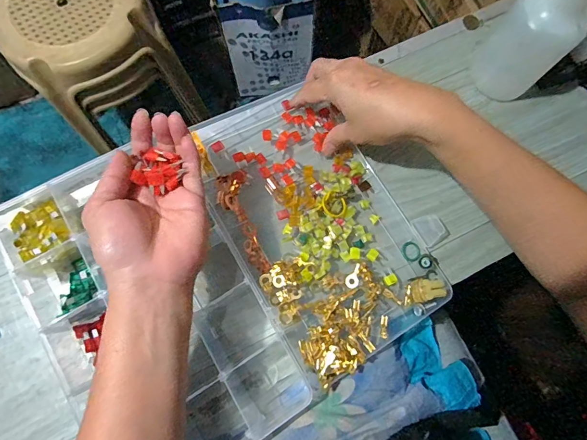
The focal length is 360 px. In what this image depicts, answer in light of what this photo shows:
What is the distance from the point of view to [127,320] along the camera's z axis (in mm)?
246

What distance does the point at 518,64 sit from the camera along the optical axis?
363mm

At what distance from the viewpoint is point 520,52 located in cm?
35.3

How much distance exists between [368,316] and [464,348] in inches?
6.74

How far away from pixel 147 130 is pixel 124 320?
5.76 inches

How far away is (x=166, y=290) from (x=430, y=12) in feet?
2.744

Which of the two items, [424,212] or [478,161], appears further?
[424,212]

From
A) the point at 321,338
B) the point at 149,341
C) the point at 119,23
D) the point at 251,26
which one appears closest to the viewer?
the point at 149,341

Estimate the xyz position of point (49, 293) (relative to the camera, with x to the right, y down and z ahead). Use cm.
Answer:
(-22.2, 6.7, 34.0)

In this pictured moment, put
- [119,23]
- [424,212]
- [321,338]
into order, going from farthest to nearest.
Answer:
[119,23] → [424,212] → [321,338]

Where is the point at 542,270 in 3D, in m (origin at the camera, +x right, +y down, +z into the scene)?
(0.221, 0.045, 0.317)

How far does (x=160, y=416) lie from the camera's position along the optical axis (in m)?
0.242

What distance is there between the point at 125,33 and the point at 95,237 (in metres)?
0.706

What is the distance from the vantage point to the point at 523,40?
0.343 meters

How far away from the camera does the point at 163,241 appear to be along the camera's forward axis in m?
0.260

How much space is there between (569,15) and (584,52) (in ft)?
0.226

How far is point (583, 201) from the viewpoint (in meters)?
0.288

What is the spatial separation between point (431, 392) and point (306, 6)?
92.1 centimetres

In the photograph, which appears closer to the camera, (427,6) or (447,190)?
(447,190)

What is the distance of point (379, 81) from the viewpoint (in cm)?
29.3

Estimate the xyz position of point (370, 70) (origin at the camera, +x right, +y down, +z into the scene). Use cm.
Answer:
(6.6, -12.7, 30.8)

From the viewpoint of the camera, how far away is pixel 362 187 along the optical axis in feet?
1.254

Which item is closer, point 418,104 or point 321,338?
point 418,104
